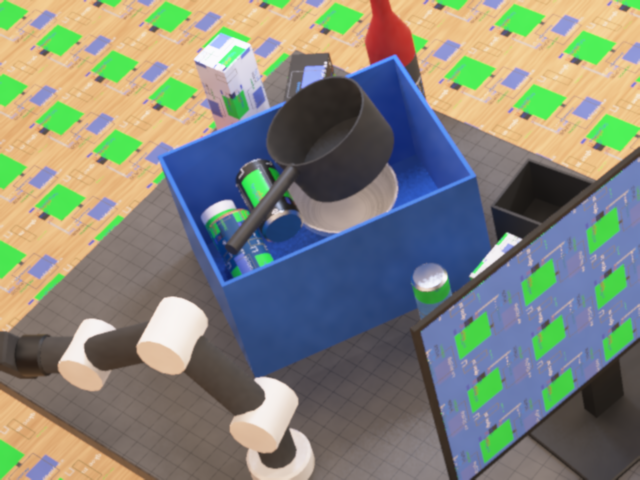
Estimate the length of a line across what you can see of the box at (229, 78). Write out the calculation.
Physical size ≈ 9.3 cm
Endpoints: (203, 87), (257, 69)
Size in the image = √((257 − 203)² + (87 − 69)²) = 57 px
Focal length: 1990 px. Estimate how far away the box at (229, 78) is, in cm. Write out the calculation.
Depth = focal length × physical size / size in the image = 1990 × 9.3 / 57 = 324.7 cm
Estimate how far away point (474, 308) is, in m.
2.44
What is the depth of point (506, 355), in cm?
254.4
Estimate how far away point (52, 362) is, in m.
2.90
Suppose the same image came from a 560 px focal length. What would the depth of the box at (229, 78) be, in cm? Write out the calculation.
Depth = focal length × physical size / size in the image = 560 × 9.3 / 57 = 91.4 cm
